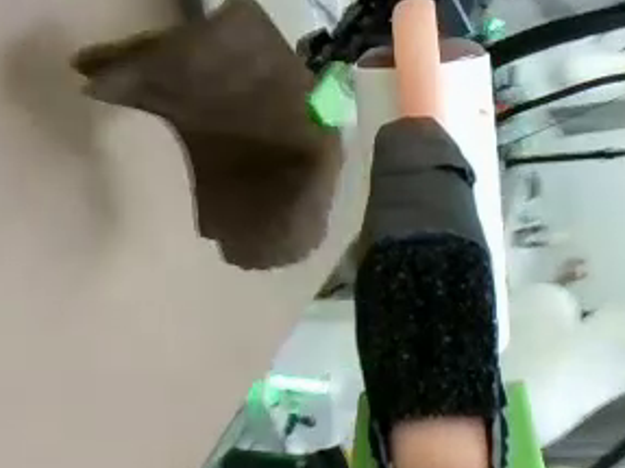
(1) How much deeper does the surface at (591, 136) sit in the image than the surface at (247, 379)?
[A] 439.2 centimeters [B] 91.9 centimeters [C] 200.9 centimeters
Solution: [C] 200.9 centimeters
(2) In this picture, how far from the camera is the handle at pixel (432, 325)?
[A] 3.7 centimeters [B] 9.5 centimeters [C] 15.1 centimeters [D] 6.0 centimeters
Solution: [B] 9.5 centimeters
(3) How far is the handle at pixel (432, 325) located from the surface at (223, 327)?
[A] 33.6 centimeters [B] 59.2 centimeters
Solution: [B] 59.2 centimeters
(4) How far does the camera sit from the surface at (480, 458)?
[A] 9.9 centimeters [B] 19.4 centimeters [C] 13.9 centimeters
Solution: [A] 9.9 centimeters
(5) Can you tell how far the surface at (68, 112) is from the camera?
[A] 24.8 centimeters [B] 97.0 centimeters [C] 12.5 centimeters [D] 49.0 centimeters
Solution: [D] 49.0 centimeters
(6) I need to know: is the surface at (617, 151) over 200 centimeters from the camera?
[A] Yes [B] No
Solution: [A] Yes
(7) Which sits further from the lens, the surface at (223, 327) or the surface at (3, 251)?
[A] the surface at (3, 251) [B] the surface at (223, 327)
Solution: [B] the surface at (223, 327)
